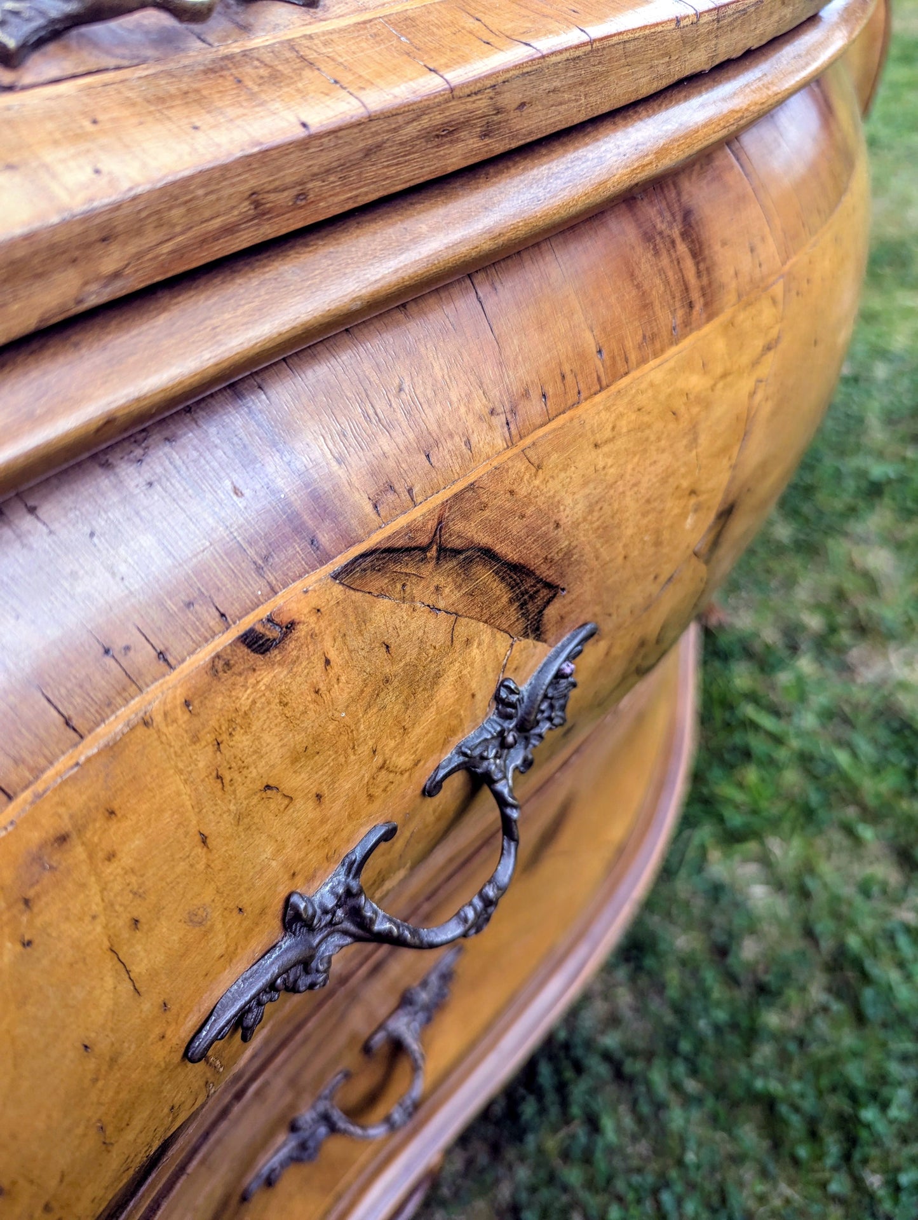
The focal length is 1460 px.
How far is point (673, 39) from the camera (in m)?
0.302
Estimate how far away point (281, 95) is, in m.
0.263
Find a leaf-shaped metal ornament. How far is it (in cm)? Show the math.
Location: (346, 889)
Opposite edges: (196, 1062), (595, 626)
Apparent size = sqrt((595 - 196)^2 + (1062 - 626)^2) = 591 px
Real size: about 12.0 cm
Distance from the camera = focal length * real size / apparent size = 1460 * 12.0 / 591 = 29.6 cm
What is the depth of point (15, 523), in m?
0.253
